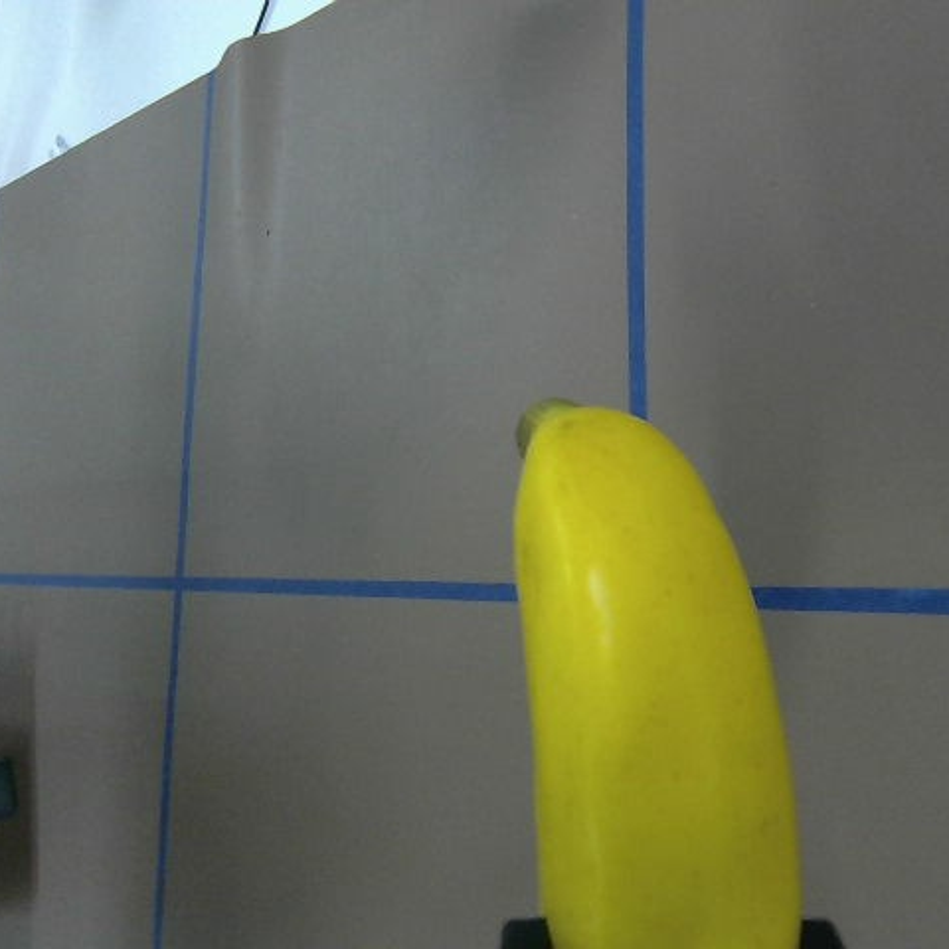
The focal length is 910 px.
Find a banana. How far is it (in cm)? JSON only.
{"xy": [665, 801], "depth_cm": 12.6}
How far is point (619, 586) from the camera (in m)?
0.139
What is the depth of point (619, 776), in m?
0.128
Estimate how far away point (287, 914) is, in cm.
55.3
